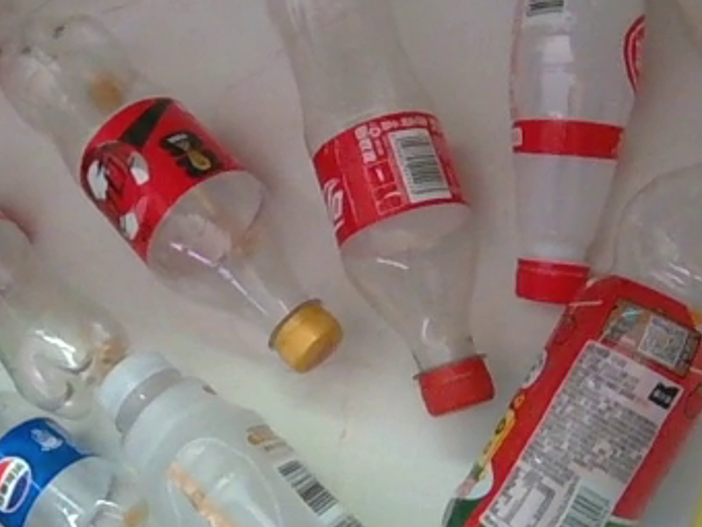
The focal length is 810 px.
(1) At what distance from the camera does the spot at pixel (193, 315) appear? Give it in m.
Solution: 0.442 m
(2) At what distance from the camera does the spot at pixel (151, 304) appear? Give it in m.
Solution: 0.453 m
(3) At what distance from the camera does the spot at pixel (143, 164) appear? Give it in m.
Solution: 0.383 m
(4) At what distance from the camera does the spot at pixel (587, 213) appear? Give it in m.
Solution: 0.341 m
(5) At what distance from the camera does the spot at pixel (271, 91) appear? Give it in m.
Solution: 0.443 m
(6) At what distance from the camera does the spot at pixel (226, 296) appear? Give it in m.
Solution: 0.382 m
